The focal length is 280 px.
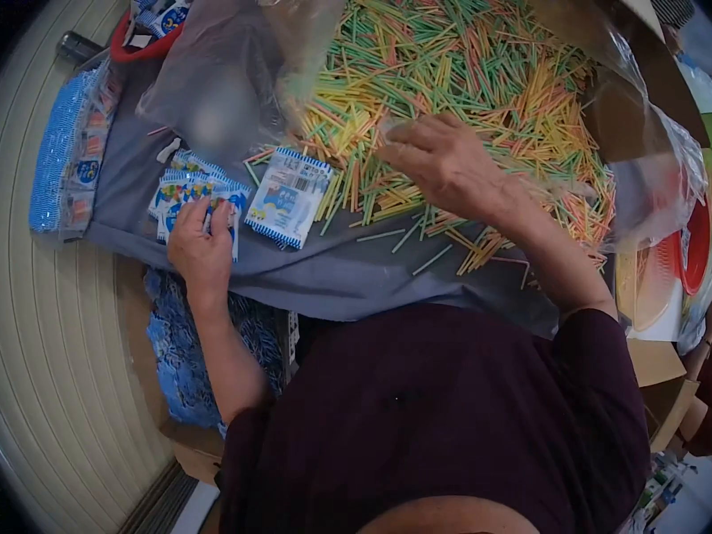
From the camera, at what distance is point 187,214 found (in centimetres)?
26.5

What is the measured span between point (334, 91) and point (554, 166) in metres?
0.320

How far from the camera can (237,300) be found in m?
0.531

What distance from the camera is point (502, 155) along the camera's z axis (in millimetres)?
302

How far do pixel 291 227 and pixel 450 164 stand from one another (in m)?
0.197

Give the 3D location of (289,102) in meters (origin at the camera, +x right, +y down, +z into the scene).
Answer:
(-0.081, -0.193, 0.276)

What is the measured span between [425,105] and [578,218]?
0.283 meters

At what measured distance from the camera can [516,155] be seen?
300 millimetres

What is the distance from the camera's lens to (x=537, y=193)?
303 mm

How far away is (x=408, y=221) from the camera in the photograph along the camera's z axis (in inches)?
13.13

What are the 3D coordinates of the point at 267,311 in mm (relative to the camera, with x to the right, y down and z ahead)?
(-177, 89, 524)

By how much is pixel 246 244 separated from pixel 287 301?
9.6cm

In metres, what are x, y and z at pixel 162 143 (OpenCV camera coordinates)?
(-0.320, -0.202, 0.333)

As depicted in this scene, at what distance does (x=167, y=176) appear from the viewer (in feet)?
0.980

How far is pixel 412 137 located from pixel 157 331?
783 millimetres

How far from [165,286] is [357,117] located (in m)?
0.648

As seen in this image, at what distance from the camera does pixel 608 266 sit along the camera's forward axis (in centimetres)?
32.2

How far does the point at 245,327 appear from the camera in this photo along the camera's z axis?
54.2 cm
